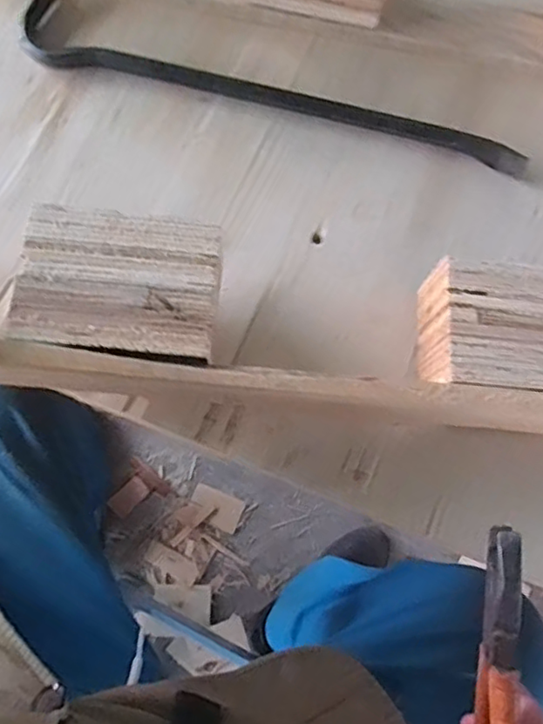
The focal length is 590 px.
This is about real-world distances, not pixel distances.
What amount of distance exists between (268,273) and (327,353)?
7.8 centimetres

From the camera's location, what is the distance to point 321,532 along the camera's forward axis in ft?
3.39

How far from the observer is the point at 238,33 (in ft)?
1.76

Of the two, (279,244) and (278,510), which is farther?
(278,510)

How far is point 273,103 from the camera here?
513 millimetres

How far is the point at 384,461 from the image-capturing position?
0.43 meters

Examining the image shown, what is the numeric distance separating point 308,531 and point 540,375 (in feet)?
2.36

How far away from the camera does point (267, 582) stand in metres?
1.00

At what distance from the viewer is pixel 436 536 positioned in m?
0.41

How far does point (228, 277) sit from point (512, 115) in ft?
0.95

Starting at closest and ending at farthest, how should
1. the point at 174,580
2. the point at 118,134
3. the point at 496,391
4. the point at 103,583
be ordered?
the point at 496,391
the point at 118,134
the point at 103,583
the point at 174,580

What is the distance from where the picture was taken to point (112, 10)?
54.2 centimetres

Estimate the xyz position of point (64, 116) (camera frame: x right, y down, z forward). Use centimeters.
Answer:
(-17.6, -21.0, 50.9)

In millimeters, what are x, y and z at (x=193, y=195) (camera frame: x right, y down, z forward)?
(-63, -136, 486)

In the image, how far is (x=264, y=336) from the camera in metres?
0.45

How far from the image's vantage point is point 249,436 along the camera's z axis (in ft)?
1.40

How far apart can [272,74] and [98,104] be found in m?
0.15

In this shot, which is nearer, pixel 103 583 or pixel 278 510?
pixel 103 583

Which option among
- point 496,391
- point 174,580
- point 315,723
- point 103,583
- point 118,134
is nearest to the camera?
point 496,391

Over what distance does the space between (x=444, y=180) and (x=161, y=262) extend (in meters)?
0.26

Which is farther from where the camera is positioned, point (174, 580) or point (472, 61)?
point (174, 580)

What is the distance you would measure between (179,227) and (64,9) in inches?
12.07

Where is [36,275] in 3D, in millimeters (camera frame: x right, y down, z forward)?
(-142, -52, 361)
